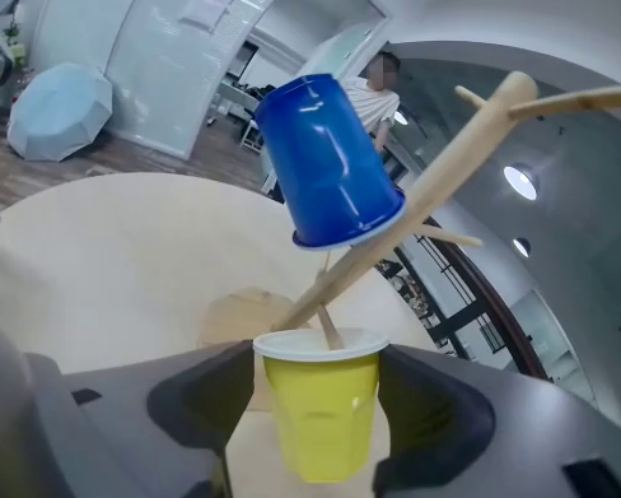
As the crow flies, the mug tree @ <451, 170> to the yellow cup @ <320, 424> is 15.2cm.
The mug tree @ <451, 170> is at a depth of 8.9cm.
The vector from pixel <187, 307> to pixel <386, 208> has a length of 23.7cm.
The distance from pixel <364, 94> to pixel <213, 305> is 160.0cm.
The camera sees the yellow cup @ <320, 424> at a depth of 7.5cm.
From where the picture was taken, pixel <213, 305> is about 22.4cm away.
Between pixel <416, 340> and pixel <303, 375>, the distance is 50.7cm.
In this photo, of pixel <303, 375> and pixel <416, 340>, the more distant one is pixel <416, 340>.
